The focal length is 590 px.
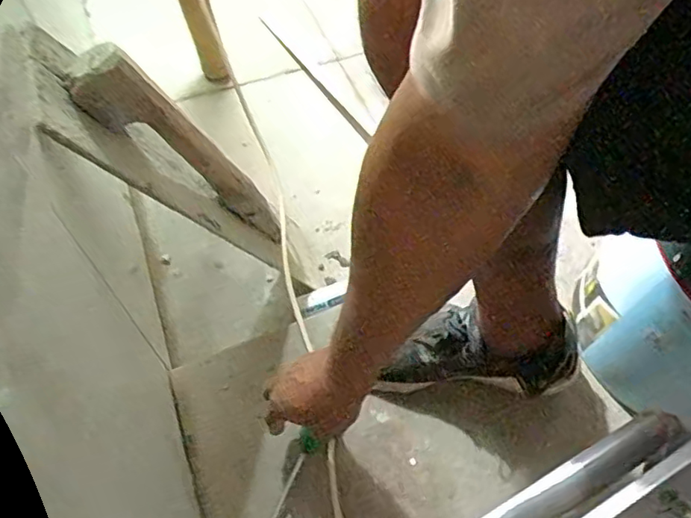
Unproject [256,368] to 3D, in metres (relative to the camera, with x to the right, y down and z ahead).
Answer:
(-0.111, 0.136, 0.726)

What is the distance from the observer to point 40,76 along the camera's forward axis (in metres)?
0.465

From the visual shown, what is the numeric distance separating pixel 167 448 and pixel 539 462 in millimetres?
433

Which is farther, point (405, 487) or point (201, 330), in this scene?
point (201, 330)

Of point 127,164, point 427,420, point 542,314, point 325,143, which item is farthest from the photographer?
point 325,143

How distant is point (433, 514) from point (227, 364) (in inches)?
11.61

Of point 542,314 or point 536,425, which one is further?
point 536,425

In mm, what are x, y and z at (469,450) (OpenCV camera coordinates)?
(145, 224, 684)

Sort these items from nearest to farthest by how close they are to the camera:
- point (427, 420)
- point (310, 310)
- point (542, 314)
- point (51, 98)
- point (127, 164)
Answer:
point (51, 98) → point (127, 164) → point (542, 314) → point (427, 420) → point (310, 310)

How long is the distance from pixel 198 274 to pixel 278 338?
19.3cm

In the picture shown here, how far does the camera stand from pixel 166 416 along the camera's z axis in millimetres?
675

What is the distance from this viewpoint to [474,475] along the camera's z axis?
0.673 metres

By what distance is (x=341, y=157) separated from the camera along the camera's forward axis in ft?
4.167

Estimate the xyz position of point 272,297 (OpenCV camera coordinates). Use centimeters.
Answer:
(-10.6, 5.6, 85.7)

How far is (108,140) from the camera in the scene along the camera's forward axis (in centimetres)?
51.2

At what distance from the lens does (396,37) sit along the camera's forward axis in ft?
1.365

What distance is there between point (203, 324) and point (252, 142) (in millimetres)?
345

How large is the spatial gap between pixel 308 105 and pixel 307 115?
0.79 inches

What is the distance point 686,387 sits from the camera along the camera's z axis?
0.668 metres

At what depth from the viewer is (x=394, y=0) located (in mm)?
390

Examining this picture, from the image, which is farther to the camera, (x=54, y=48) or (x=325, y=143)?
(x=325, y=143)

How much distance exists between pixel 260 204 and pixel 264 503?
338 mm

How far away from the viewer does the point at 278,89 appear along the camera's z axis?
1.085 metres
